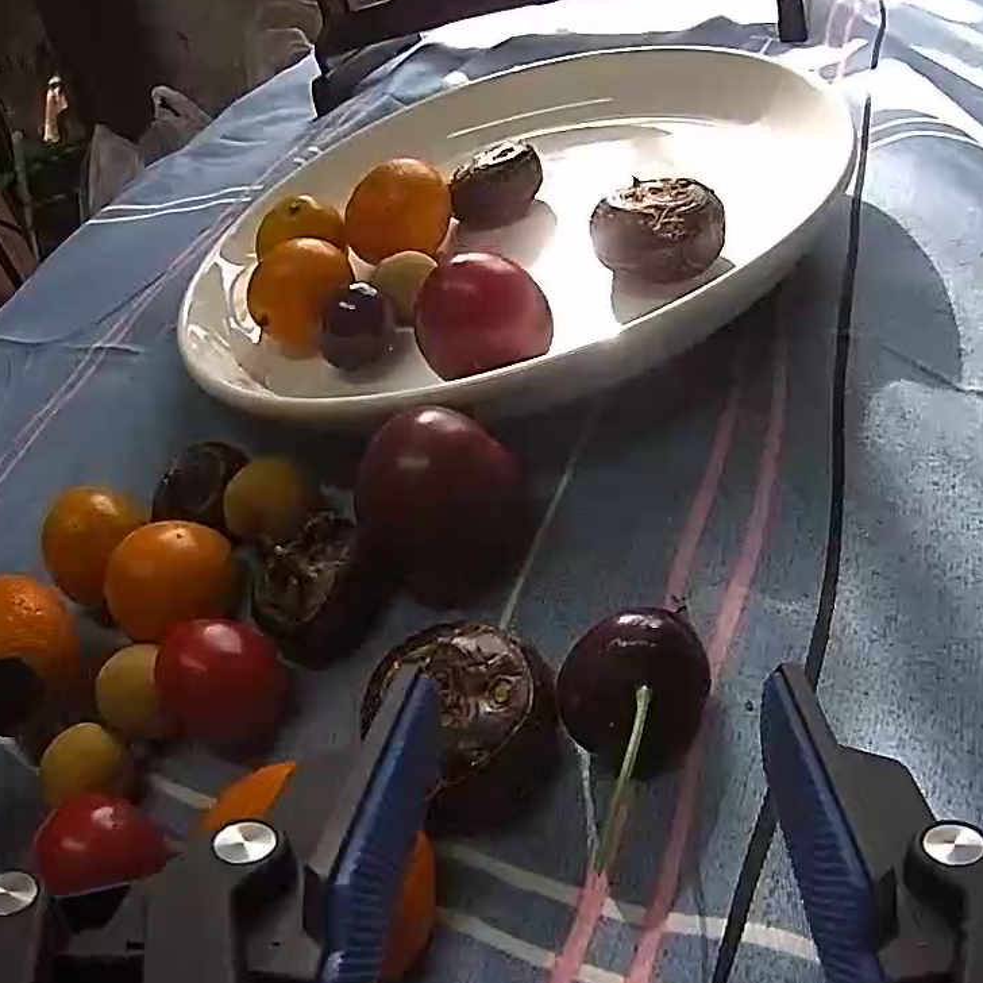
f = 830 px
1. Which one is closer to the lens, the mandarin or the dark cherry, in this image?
The dark cherry, by the look of it.
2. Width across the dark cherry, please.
2.9 cm, roughly.
